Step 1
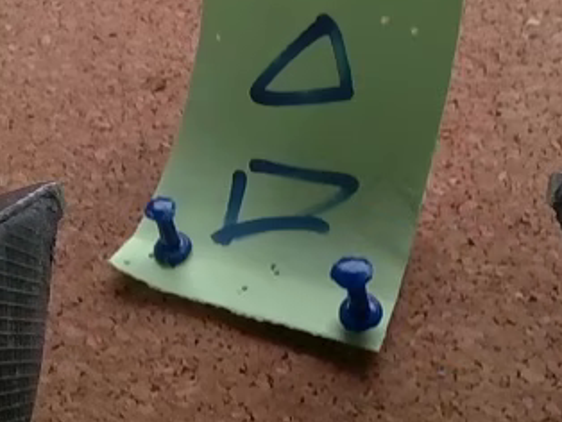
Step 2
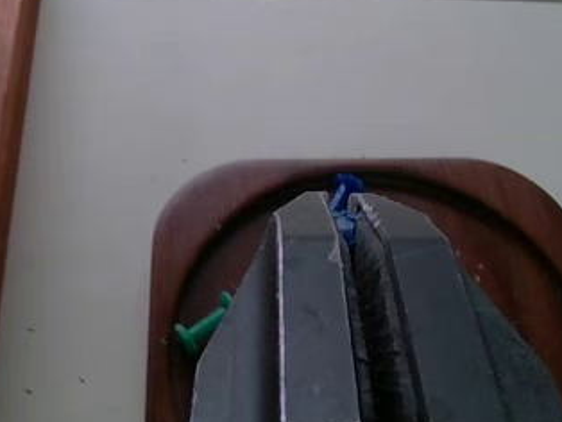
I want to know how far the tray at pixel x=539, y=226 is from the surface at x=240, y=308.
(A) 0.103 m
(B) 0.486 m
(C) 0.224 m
A
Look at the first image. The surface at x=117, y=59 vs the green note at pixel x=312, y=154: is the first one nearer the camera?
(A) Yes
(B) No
B
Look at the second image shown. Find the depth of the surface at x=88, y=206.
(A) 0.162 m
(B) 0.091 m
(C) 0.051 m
A
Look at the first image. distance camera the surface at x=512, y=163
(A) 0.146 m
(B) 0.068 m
A
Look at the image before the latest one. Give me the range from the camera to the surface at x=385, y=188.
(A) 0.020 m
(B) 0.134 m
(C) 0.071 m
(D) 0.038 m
B
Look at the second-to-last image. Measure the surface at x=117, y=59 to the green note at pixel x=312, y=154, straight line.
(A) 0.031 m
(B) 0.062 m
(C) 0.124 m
B
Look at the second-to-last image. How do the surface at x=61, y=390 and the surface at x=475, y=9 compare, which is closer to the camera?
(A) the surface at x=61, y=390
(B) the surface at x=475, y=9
A
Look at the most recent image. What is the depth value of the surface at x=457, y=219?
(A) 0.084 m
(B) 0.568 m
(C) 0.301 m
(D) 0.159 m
D
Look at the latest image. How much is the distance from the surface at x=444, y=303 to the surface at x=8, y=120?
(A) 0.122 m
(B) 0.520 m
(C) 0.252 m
A
